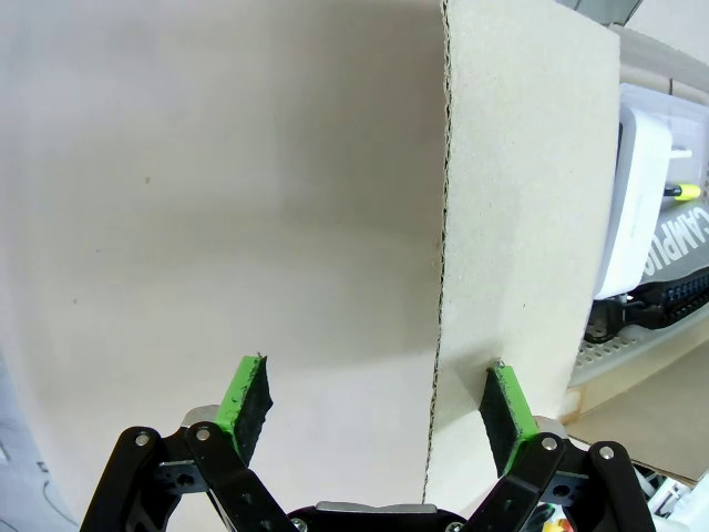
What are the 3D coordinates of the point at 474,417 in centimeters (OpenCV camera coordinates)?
(4.6, 5.5, 14.2)

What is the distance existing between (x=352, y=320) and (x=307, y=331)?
1.30 inches

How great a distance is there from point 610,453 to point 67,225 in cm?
28.2

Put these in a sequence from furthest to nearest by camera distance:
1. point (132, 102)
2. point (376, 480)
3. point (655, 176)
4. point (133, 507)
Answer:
point (376, 480) > point (655, 176) > point (132, 102) > point (133, 507)

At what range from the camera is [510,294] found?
0.415 ft

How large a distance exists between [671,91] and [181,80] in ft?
1.417

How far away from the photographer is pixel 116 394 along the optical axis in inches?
9.98

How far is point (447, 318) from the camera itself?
4.62 inches

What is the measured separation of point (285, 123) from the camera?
22.0 cm

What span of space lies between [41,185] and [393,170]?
224mm

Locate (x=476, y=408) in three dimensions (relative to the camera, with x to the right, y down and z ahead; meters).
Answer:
(0.046, 0.051, 0.141)

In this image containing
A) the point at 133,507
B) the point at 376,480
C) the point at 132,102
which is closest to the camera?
the point at 133,507

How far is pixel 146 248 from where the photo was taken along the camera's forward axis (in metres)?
0.224

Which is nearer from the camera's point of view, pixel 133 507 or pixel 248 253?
pixel 133 507

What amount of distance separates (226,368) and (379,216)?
150mm

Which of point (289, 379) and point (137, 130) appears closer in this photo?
point (137, 130)

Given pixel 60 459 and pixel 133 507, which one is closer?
pixel 133 507

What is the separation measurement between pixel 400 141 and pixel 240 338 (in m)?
0.167

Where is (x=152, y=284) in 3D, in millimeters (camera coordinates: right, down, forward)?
(-128, 8, 233)

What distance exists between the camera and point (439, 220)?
27.1 cm

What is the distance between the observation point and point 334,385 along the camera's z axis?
0.301 m

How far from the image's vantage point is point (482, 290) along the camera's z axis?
0.395 feet

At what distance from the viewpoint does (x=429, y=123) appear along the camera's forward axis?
24.3cm
